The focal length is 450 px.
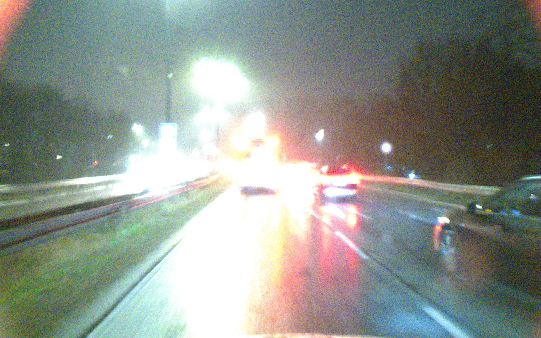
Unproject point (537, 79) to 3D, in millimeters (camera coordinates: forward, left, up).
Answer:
(26428, -15267, 4821)

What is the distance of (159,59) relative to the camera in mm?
16933

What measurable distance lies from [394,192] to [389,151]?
194 inches

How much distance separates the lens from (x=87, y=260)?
23.7ft

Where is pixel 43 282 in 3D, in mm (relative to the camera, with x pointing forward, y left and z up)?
(5667, 2884, -1387)

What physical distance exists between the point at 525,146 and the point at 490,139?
816cm

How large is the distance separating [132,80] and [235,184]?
1151 cm

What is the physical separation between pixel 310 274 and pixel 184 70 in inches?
482

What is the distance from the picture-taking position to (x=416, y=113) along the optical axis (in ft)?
154

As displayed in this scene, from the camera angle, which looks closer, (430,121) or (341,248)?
(341,248)

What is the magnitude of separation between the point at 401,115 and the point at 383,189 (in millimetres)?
14905

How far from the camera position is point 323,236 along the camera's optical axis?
10494mm

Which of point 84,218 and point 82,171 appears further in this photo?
point 82,171

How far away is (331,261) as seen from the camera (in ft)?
25.2

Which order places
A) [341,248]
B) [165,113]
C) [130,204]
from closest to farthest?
[341,248], [130,204], [165,113]

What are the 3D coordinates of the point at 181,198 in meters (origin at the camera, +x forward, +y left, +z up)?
(18.16, 3.75, -1.24)

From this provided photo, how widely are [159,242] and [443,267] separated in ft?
17.6

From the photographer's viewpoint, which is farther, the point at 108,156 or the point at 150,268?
the point at 108,156

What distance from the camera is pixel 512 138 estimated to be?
25.5 metres

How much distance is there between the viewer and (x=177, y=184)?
1946cm

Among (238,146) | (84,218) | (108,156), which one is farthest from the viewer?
(108,156)

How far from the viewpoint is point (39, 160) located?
124 feet

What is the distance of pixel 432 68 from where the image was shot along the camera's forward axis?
191 ft
